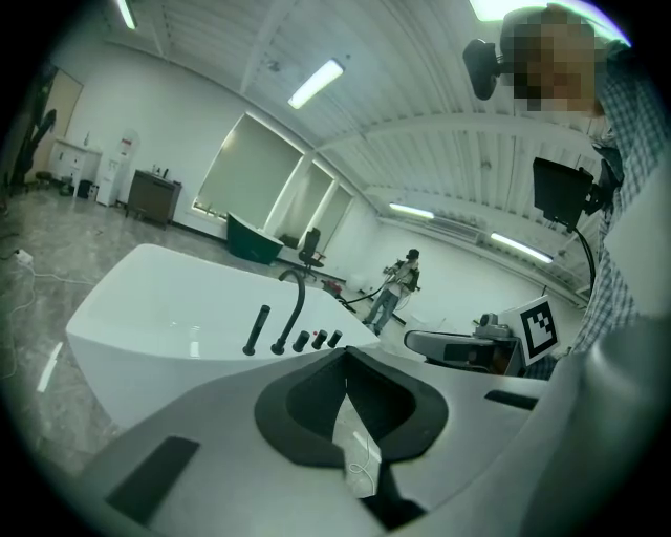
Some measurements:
* **range to the spot at (x=271, y=238):** 3.12 m.
* **less depth (the spot at (x=407, y=216) vs the spot at (x=405, y=278)):** The spot at (x=405, y=278).
* **farther of the spot at (x=451, y=288) and the spot at (x=269, y=151):** The spot at (x=451, y=288).
* **measured depth of the spot at (x=338, y=226):** 4.59 m.
